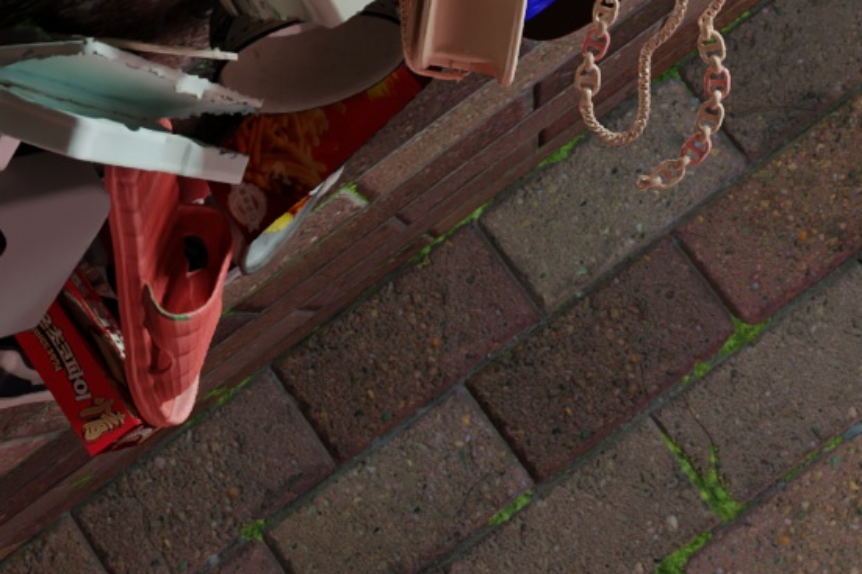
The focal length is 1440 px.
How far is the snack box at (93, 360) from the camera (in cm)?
101.5
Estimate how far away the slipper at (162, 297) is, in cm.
92.6
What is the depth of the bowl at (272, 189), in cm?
105.4
